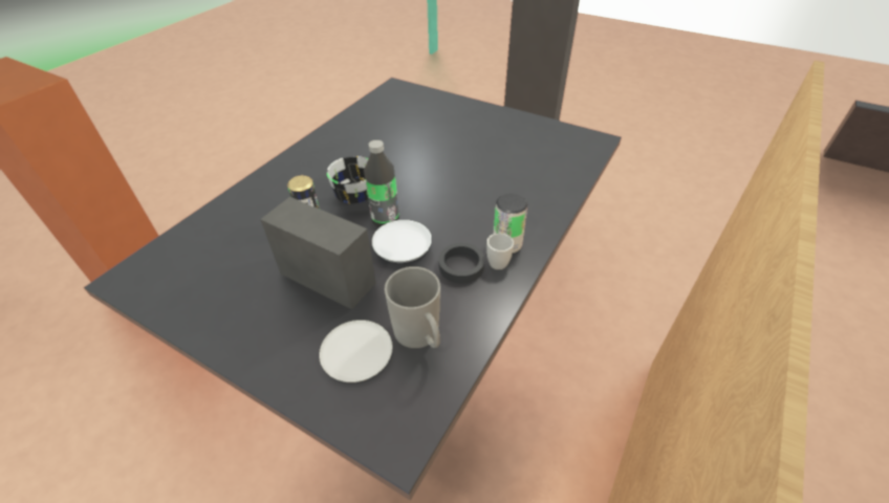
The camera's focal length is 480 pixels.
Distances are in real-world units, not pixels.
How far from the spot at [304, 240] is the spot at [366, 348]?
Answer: About 229mm.
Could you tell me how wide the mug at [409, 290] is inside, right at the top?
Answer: About 90mm.
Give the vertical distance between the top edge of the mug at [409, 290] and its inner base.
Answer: About 121mm.
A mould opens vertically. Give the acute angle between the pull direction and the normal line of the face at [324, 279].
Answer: About 90°.
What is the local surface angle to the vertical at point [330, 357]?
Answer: About 87°.
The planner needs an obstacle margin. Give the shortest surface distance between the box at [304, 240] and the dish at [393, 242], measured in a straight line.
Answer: About 55mm.
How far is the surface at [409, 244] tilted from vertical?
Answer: About 90°.
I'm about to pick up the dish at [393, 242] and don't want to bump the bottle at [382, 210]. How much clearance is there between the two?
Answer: About 8mm.
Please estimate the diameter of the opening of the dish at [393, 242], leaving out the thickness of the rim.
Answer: About 127mm.
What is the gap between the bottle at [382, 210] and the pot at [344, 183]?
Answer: About 48mm.
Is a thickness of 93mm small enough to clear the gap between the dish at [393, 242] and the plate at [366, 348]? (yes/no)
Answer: Yes.
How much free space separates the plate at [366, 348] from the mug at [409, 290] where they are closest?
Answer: About 11mm.
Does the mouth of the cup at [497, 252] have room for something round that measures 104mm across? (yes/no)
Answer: No.
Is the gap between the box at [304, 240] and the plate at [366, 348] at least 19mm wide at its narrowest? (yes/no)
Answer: Yes.
